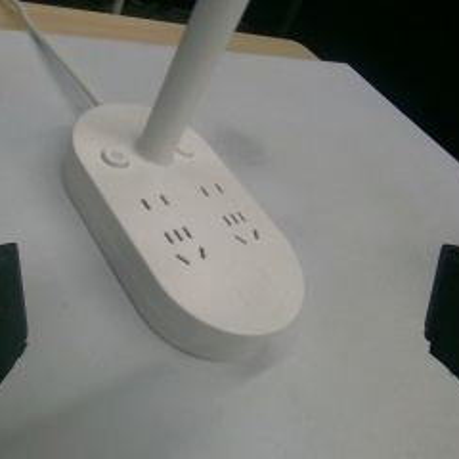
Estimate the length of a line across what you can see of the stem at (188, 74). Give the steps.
Actual size ≈ 2.1 cm
Edges: (170, 65), (206, 83)
Apparent size = √((206 − 170)² + (83 − 65)²) = 40 px
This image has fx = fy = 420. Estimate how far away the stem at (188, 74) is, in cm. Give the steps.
Distance from the camera = focal length × actual size / apparent size = 420 × 2.1 / 40 = 22.1 cm
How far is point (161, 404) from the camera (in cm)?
19.0
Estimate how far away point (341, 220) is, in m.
0.354
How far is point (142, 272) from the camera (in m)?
0.204
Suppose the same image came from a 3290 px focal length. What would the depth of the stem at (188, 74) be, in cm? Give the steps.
Distance from the camera = focal length × actual size / apparent size = 3290 × 2.1 / 40 = 172.7 cm
